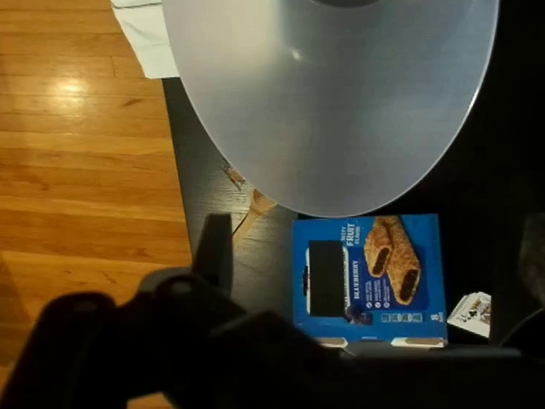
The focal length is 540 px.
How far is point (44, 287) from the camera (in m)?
2.079
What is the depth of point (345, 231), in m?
0.732
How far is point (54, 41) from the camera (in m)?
1.527
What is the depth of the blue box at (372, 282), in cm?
70.9
